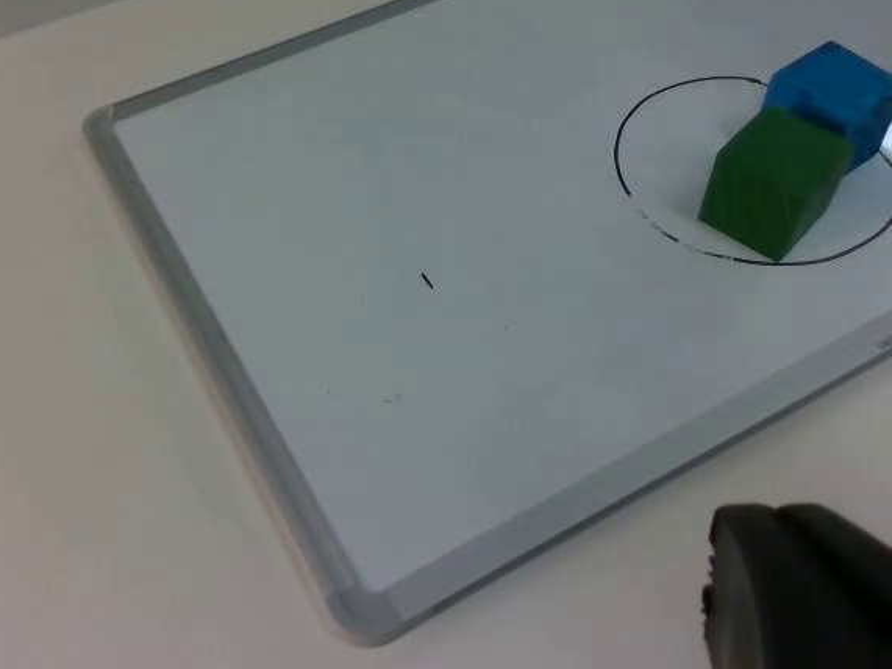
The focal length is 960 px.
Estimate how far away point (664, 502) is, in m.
0.419
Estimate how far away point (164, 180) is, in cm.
56.8
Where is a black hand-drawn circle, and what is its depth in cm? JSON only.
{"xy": [713, 78], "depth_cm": 59.6}
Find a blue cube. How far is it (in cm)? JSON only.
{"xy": [834, 89], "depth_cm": 50.1}
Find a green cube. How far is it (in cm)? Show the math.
Pixel: (778, 172)
Edge pixels: (739, 242), (805, 121)
Apparent span = √((805 - 739)² + (242 - 121)²) = 138 px
Actual span ≈ 6.7 cm
Distance from the camera = focal length × actual span / apparent span = 960 × 6.7 / 138 = 46.6 cm
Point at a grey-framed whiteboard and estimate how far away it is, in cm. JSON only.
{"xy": [470, 332], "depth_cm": 48.2}
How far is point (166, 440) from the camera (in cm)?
45.4
